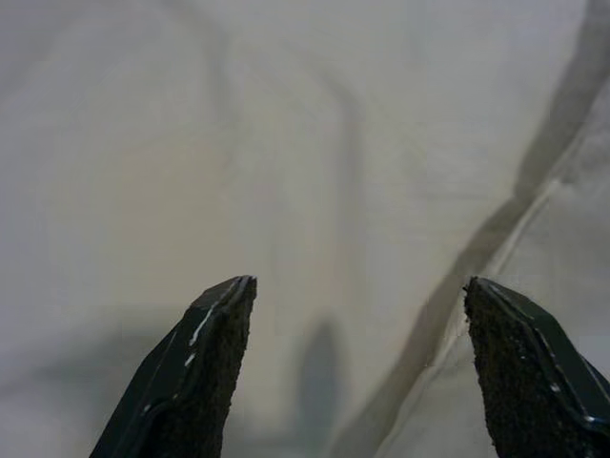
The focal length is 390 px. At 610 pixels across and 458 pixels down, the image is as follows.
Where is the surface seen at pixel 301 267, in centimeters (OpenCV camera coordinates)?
(-0.4, 1.8, 18.8)

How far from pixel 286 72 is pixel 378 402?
0.648 feet

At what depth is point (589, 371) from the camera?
70 millimetres

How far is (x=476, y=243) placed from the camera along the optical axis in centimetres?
19.6

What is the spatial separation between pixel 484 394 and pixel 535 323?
0.096 ft

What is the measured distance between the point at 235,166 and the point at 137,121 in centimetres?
6.3

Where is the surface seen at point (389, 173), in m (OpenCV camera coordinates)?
(0.043, -0.031, 0.211)

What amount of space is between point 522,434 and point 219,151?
0.604 feet

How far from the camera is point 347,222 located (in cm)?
19.9

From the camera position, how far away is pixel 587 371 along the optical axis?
7.0cm

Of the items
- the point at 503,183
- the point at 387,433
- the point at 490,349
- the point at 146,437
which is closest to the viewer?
the point at 146,437

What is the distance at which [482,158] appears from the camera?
8.67 inches

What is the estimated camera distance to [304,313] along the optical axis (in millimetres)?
177

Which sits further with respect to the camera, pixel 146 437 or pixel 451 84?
pixel 451 84

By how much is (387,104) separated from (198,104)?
4.43 inches

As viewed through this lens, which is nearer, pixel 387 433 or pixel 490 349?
pixel 490 349

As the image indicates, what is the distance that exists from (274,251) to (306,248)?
15mm

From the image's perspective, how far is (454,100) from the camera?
247mm

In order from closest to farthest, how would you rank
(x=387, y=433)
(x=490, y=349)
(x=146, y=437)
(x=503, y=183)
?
(x=146, y=437) → (x=490, y=349) → (x=387, y=433) → (x=503, y=183)

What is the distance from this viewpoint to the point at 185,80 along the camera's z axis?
0.236 metres

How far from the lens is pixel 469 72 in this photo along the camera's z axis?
0.265 metres

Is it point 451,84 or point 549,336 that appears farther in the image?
point 451,84

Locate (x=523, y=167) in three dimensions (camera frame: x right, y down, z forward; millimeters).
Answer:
(120, -35, 220)
